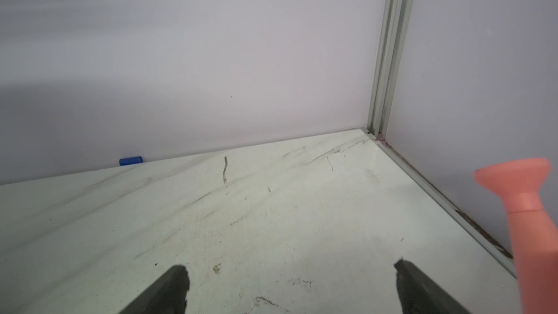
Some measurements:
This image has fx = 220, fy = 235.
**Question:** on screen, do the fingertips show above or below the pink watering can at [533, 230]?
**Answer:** The fingertips appear below the pink watering can at [533, 230] in the 2D image.

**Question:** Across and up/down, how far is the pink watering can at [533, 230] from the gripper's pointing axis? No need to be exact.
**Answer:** The sideways and vertical offset from the gripper's axis to the pink watering can at [533, 230] is 16 cm to the right and 2 cm down.

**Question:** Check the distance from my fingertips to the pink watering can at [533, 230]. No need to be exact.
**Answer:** The pink watering can at [533, 230] lies roughly 17 cm from the fingertips.

